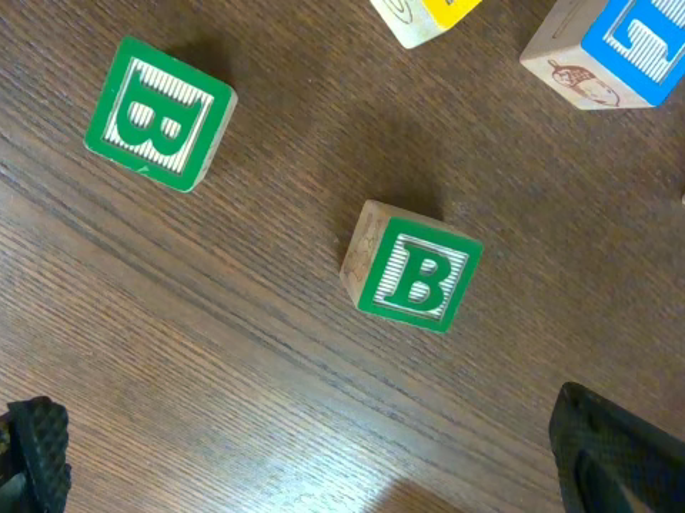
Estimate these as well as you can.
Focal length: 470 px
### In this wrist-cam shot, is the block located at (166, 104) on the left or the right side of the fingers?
Left!

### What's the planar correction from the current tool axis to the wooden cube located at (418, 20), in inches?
You'd move 1.4 inches to the right and 3.0 inches up.

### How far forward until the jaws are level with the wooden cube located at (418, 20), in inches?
It's 2.8 inches.

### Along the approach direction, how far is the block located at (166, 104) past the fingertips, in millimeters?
That'd be 52 millimeters.

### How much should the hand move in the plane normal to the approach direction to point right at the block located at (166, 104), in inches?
Aligning the claw with the block located at (166, 104) in the gripper's frame takes 1.3 inches to the left and 2.2 inches up.

